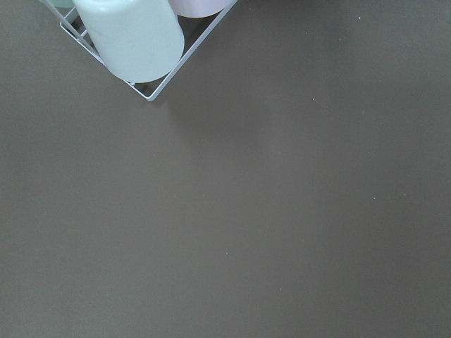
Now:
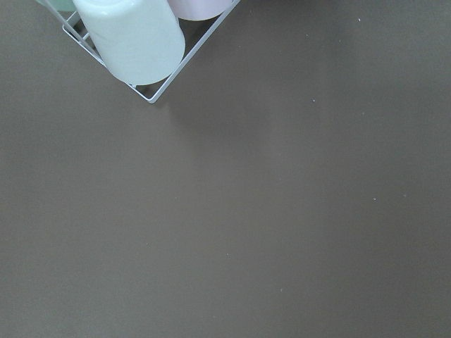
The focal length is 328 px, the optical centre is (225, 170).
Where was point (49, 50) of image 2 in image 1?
[47, 47]
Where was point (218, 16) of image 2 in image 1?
[218, 13]
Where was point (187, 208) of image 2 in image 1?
[186, 207]
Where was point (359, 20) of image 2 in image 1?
[358, 18]
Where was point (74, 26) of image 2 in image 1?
[72, 23]
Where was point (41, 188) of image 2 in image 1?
[39, 187]
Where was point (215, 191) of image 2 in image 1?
[214, 190]
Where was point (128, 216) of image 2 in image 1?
[126, 215]
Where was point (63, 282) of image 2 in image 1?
[61, 281]
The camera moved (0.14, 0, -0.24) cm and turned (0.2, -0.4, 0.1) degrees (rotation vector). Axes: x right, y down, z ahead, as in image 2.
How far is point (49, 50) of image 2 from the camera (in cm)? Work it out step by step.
Match in image 1: (47, 47)
Lens distortion: small
With the camera's turn undone = (47, 47) rotated by (-0.2, 0.4, -0.1) degrees = (50, 49)
Disparity in x = 50 - 49 = 1 px, too small to triangulate
Depth ≈ 38.1 cm
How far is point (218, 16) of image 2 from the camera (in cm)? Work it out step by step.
Match in image 1: (218, 13)
Lens distortion: small
With the camera's turn undone = (218, 13) rotated by (-0.2, 0.4, -0.1) degrees = (220, 14)
Disparity in x = 220 - 218 = 2 px, too small to triangulate
Depth ≈ 37.7 cm
